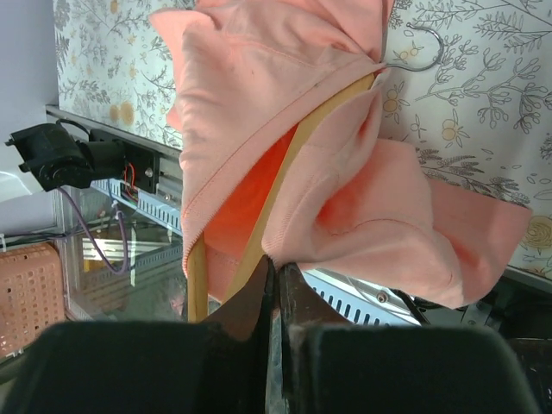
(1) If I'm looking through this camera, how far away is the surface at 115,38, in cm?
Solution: 53.9
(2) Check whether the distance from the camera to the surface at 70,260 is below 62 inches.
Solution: Yep.
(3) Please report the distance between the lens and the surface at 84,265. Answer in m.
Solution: 0.790
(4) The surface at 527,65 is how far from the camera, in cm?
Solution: 24.9
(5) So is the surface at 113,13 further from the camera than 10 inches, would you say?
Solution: Yep.
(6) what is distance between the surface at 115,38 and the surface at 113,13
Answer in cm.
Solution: 3.6
